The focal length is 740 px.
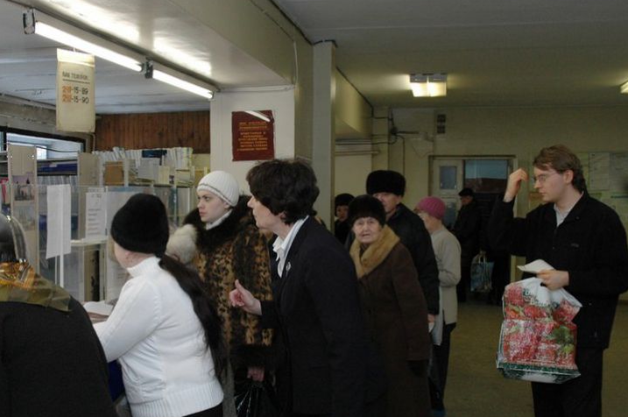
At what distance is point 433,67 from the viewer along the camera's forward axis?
7.74 meters

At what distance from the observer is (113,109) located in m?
9.81

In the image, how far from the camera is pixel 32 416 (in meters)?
1.64

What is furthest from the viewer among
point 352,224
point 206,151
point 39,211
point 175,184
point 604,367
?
point 206,151

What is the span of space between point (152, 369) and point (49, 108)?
821cm

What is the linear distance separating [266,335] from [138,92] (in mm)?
5842

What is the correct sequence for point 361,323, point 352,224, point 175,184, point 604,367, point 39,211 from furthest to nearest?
1. point 604,367
2. point 175,184
3. point 352,224
4. point 39,211
5. point 361,323

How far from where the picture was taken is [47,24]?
3.58 m

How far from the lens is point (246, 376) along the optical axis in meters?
3.05

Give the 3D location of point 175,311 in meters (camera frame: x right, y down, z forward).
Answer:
(-0.41, 0.31, 2.17)

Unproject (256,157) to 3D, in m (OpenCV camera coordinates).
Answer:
(-0.43, -0.38, 5.53)

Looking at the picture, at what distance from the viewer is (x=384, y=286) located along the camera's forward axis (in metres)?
3.41

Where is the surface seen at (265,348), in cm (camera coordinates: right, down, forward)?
(-20, 57, 298)

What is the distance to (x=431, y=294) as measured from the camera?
4028 mm

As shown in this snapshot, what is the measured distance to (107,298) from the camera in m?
3.40

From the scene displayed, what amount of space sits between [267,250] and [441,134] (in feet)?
27.9

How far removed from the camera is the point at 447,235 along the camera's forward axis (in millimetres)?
4938

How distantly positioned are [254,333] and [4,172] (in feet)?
3.88

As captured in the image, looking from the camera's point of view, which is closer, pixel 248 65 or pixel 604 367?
pixel 248 65

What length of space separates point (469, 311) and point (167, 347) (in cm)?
799

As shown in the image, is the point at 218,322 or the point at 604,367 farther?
the point at 604,367

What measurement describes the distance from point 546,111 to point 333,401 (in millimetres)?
9563

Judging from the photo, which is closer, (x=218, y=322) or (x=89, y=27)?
(x=218, y=322)
